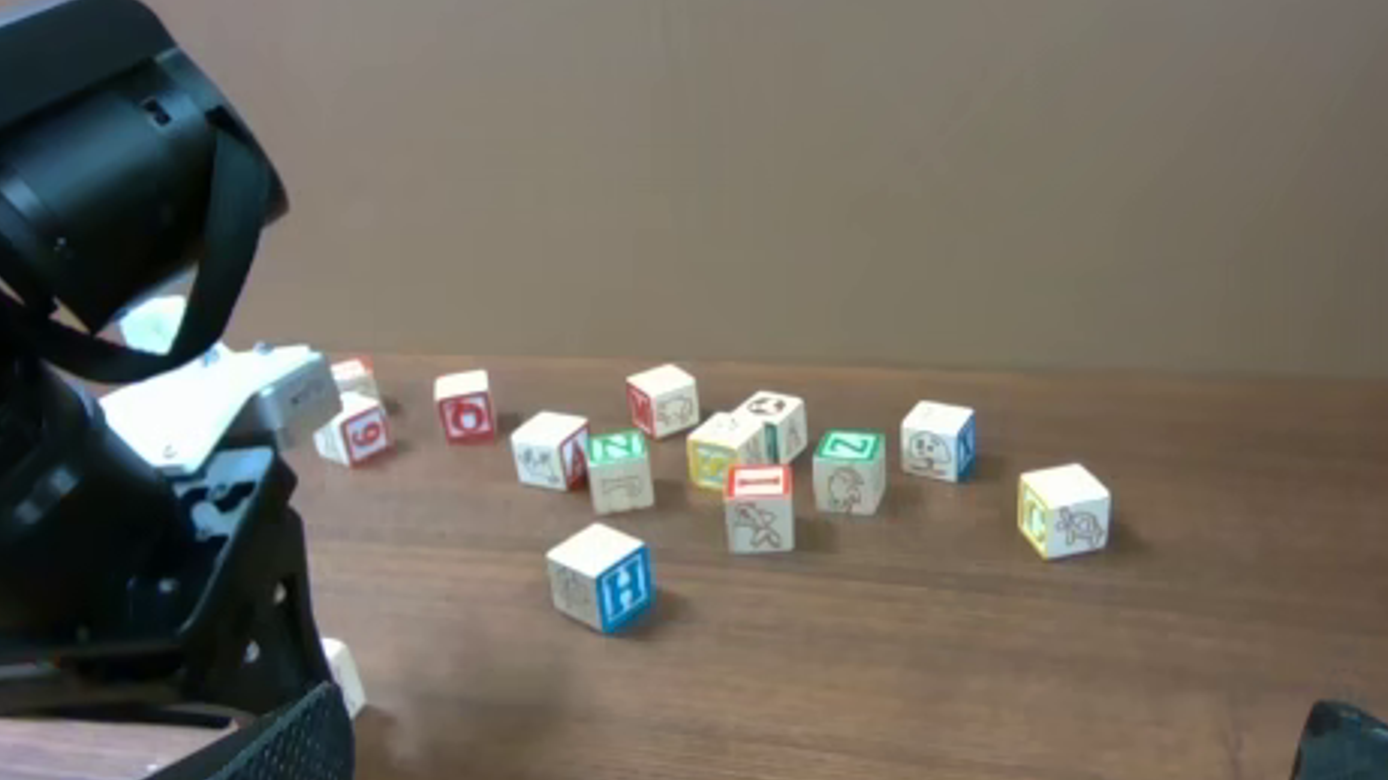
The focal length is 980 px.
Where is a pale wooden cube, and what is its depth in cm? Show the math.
Location: (760, 516)
Edge pixels: (760, 465), (760, 552)
Size in pixels = 552 - 465 = 87 px
True size ≈ 4.0 cm
Distance from the camera = focal length · true size / size in pixels = 980 · 4.0 / 87 = 45.1 cm
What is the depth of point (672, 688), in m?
0.38
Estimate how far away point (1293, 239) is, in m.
0.56
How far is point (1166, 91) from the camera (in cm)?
54.0
